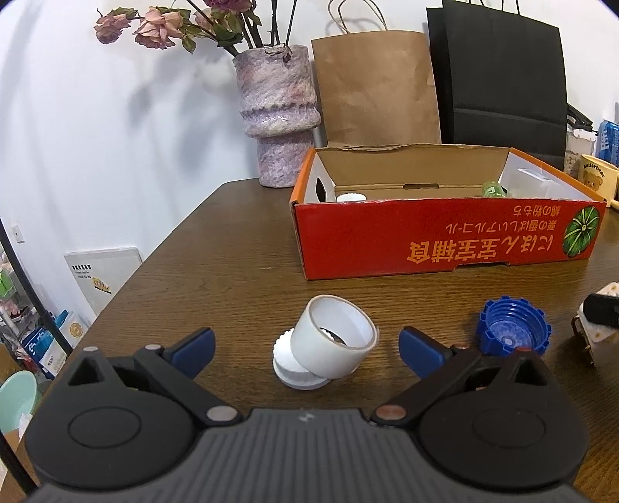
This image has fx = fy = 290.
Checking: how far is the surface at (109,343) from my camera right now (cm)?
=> That's 20.0cm.
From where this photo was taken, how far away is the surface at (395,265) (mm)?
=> Maybe 229mm.
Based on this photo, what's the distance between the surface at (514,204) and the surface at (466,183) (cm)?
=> About 24.1cm, straight-line.
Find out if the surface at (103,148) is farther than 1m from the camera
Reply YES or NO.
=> NO
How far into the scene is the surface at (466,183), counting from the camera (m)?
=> 0.398m or so.
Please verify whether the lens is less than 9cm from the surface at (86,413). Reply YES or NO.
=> YES
